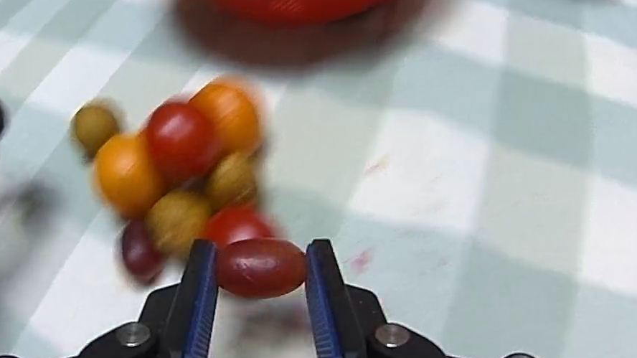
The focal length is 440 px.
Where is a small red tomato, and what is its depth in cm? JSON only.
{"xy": [252, 266], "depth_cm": 11.9}
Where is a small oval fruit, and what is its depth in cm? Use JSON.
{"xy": [97, 120], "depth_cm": 20.6}
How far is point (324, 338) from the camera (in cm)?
8.5
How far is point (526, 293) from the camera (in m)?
0.141
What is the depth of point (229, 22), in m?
0.265
